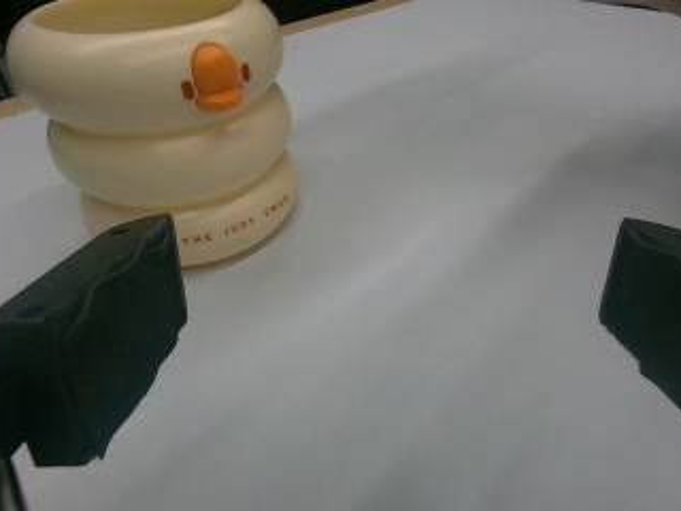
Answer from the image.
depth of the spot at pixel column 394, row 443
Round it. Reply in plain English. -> The distance from the camera to the spot at pixel column 394, row 443 is 0.15 metres.
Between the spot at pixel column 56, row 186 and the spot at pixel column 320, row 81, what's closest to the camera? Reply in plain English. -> Between the spot at pixel column 320, row 81 and the spot at pixel column 56, row 186, the nearer to the camera turns out to be the spot at pixel column 56, row 186.
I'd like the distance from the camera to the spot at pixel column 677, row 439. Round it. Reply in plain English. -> The z-distance from the camera to the spot at pixel column 677, row 439 is 0.14 metres.
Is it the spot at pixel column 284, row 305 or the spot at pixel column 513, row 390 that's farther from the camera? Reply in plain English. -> From the camera's viewpoint, the farther of the spot at pixel column 284, row 305 and the spot at pixel column 513, row 390 is the spot at pixel column 284, row 305.
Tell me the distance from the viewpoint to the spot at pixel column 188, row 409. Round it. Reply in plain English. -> From where the picture was taken, the spot at pixel column 188, row 409 is about 0.16 metres away.
